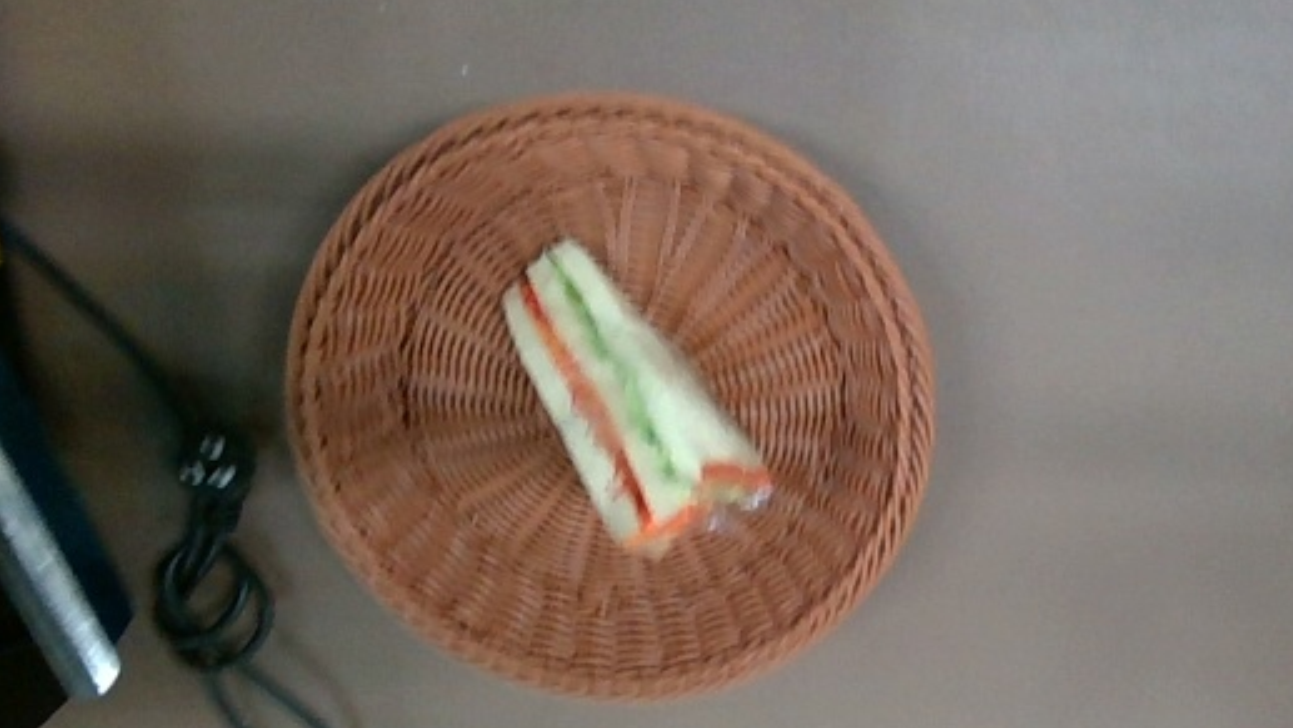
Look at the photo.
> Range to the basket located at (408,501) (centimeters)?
I'd estimate 49 cm.
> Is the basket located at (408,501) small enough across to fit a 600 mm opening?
yes
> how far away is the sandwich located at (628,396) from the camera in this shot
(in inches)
Looks like 16 in.
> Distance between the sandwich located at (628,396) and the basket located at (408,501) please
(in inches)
It's about 6 in.
